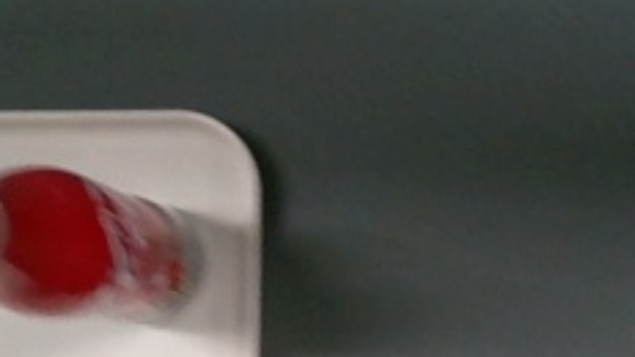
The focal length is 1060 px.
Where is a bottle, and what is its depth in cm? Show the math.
Pixel: (45, 240)
Endpoints: (29, 310), (37, 168)
Apparent span = sqrt((37 - 29)^2 + (310 - 168)^2) = 142 px
Actual span: about 4.6 cm
Depth = focal length * actual span / apparent span = 1060 * 4.6 / 142 = 34.3 cm
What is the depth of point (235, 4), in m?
0.467
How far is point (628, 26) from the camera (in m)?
0.461
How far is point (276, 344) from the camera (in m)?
0.464
